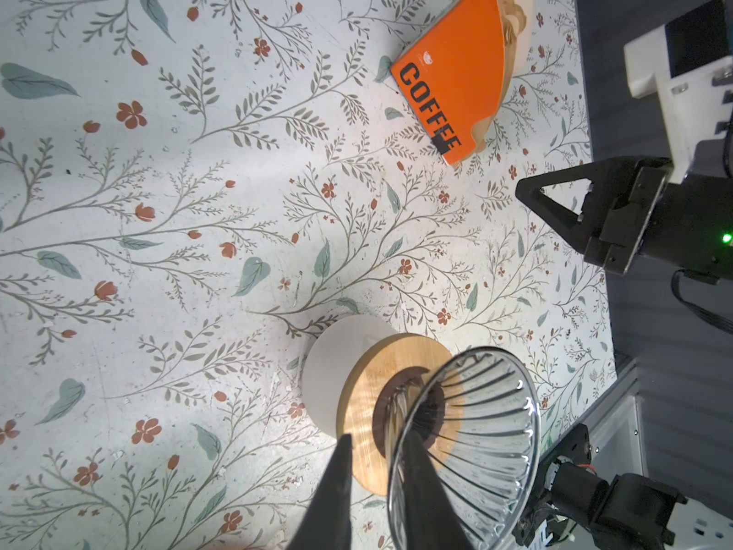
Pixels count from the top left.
Prompt: Let me know the depth of the spot at column 29, row 526.
A: 0.350 m
B: 0.106 m
C: 0.193 m
Response: C

Prompt: Compared with the orange cardboard box seen at column 456, row 80, is the spot at column 629, row 189 closer to the camera?
A: No
B: Yes
Response: B

Prompt: What's nearer the camera in this picture, the spot at column 623, row 303 or the spot at column 321, row 180?
A: the spot at column 623, row 303
B: the spot at column 321, row 180
Response: B

Prompt: Let me know whether the spot at column 527, row 72 is farther from the camera than 0.24 m.
A: Yes
B: No
Response: A

Prompt: Determine whether the spot at column 245, row 365 is positioned at a distance of less than 0.6 m from the camera.
A: No
B: Yes
Response: B

Prompt: Tell me the distance between the camera and the spot at column 77, row 63.
A: 0.665 m
B: 0.364 m
C: 0.199 m
D: 0.109 m
Response: C

Prompt: Any idea how far the orange cardboard box seen at column 456, row 80 is from the spot at column 245, row 365?
A: 0.289 m
B: 0.139 m
C: 0.599 m
Response: A

